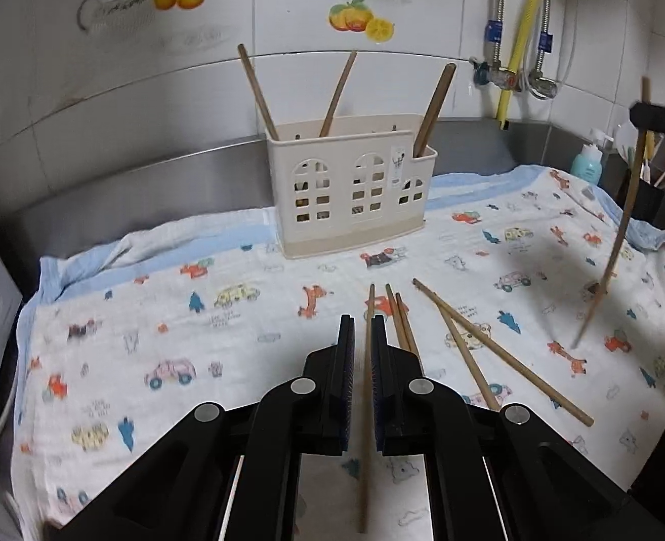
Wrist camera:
As the crow flies, the surface at (369, 433) to the surface at (119, 116) is 17 inches.
The picture puts the surface at (119, 116) at a depth of 11 inches.
Measured from the camera, the surface at (537, 54) is 15 inches away.
The surface at (147, 262) appears at a camera distance of 14 inches.
The Euclidean distance from the surface at (537, 54) to the surface at (147, 262) measures 29 inches.
The 3D distance between the surface at (622, 274) and the surface at (601, 386) comes to 9 inches.
The z-distance from the camera to the surface at (369, 433) is 8 inches.
